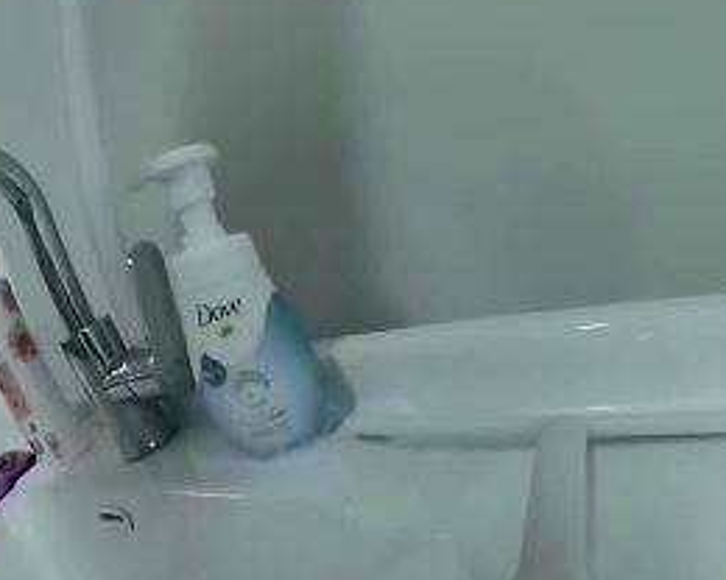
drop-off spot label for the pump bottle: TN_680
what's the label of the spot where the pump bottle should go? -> it's TN_680
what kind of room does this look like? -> bathroom
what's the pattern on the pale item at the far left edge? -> it has a red and pink floral-looking pattern on a pale background.
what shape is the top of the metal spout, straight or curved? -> curved
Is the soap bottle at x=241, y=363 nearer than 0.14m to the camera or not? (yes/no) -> no
